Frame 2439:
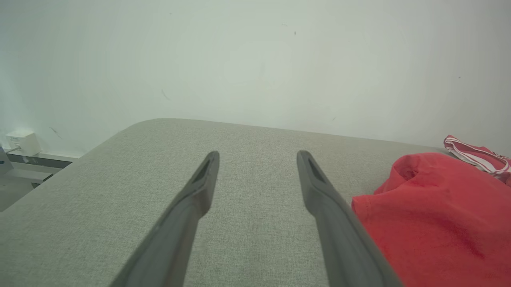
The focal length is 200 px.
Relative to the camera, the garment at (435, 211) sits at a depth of 8.2in.
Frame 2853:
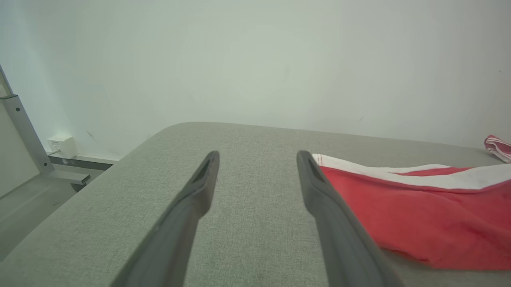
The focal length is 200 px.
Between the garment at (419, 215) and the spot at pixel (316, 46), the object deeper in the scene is the spot at pixel (316, 46).
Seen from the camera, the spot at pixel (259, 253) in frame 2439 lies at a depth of 8.4in.
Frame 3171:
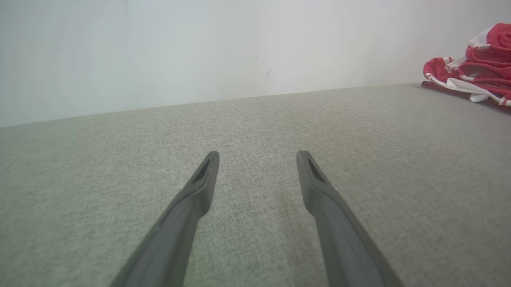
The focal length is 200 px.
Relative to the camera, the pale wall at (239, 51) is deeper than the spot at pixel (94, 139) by 9.3in.
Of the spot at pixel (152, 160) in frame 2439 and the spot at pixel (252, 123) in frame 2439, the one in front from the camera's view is the spot at pixel (152, 160) in frame 2439.
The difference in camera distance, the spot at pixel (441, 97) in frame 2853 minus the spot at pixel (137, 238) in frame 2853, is 14.6in.
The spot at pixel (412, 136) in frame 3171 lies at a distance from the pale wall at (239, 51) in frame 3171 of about 14.1in.
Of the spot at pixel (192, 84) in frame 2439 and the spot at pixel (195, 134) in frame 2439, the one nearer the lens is the spot at pixel (195, 134) in frame 2439.
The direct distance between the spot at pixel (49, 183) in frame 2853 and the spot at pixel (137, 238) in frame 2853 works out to 33.7in.
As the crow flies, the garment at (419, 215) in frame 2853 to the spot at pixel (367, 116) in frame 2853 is 19.5in.
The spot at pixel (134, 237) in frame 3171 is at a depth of 4.0in.
